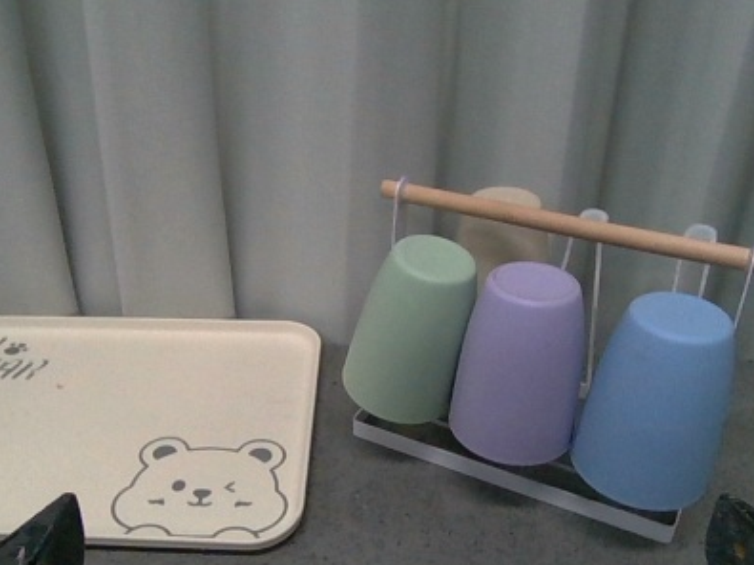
**To bring the cup rack at <552, 485> to the pale green cup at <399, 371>, is the motion to the right or to the left in the image? Format: JSON**
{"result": "left"}

**Is the pale green cup less broad than 10 centimetres? Format: JSON**
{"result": true}

**On screen, relative to the cup rack at <552, 485>, is the pale green cup up or down? Format: JSON**
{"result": "up"}

